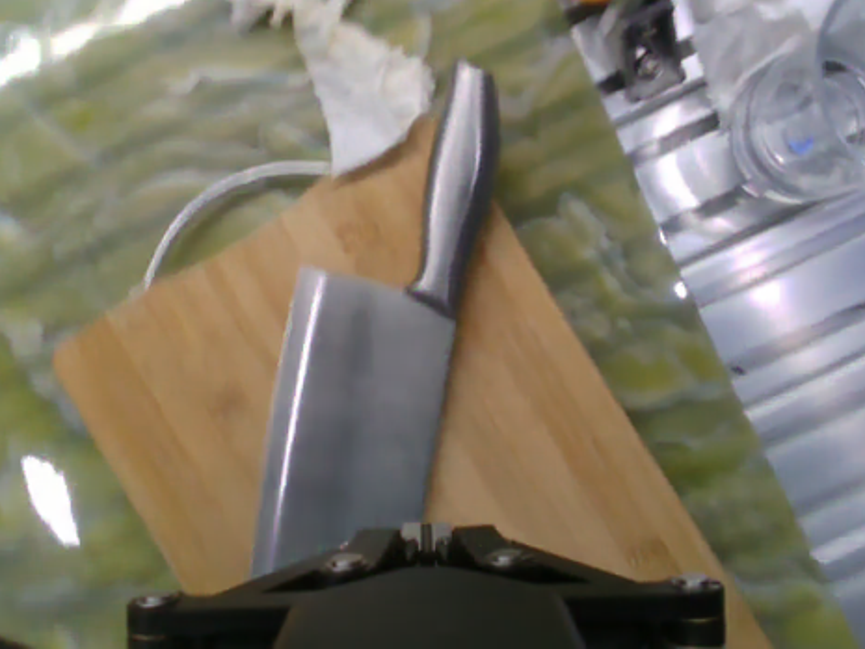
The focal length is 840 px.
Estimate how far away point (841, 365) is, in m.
0.43
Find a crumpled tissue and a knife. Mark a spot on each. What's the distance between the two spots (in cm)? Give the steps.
Crumpled tissue: at (345, 64), depth ≈ 42.2 cm
Knife: at (363, 408), depth ≈ 41.3 cm
Difference in the image plane ≈ 17.2 cm
Depth difference = 42.2 - 41.3 = 0.9 cm
Total distance = √(difference in the image plane² + depth difference²) = √(17.2² + 0.9²) = 17.2 cm
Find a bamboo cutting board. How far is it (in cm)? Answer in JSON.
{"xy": [540, 426], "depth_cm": 41.9}
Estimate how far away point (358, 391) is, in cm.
41.3
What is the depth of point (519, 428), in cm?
42.0
